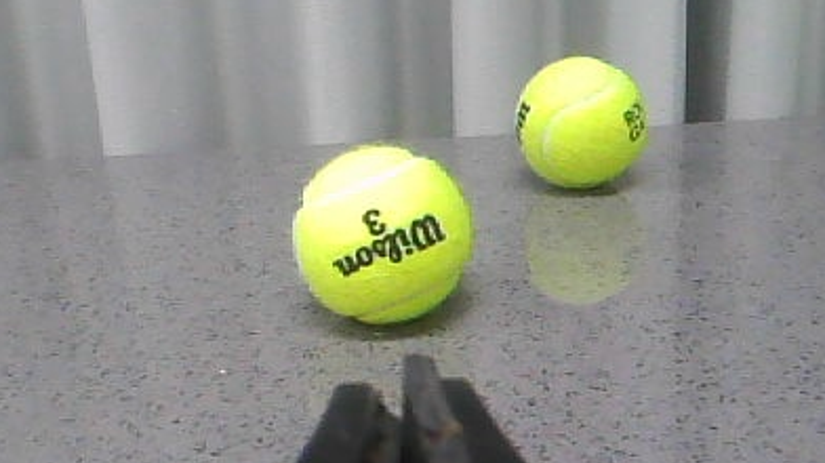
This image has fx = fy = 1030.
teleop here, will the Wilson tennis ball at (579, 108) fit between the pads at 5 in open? Yes
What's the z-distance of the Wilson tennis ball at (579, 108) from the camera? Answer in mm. Approx. 510 mm
